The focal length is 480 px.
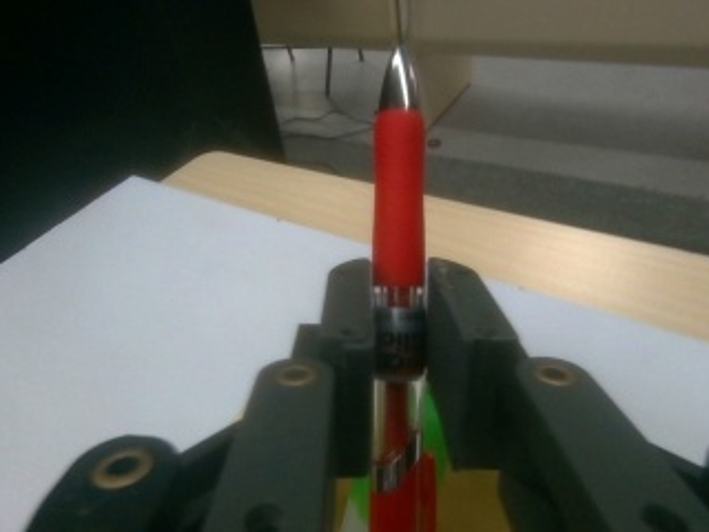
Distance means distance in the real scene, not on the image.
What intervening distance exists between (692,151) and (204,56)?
1.474m

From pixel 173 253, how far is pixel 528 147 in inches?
59.65

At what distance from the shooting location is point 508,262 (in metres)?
0.348

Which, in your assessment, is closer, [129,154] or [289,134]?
[129,154]

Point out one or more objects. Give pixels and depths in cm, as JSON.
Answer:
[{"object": "red pen", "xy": [397, 200], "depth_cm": 8.8}]

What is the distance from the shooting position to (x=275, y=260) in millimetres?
359

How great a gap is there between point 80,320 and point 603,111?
188.8 centimetres

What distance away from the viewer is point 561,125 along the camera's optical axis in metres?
1.718

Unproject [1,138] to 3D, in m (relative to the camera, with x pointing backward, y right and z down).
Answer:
(-0.787, -0.581, -0.209)

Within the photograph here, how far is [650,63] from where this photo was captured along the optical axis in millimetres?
1263

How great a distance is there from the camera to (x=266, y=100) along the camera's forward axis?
1.283 meters

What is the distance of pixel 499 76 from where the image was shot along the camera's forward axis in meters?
2.073

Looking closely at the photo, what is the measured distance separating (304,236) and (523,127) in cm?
159.2

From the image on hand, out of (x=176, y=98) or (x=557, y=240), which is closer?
(x=557, y=240)

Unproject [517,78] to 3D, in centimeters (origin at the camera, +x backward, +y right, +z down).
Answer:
(-203.9, 69.3, -79.7)

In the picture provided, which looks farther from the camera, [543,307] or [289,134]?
[289,134]

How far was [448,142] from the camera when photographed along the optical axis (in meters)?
1.729

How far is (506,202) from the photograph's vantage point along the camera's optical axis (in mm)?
1446
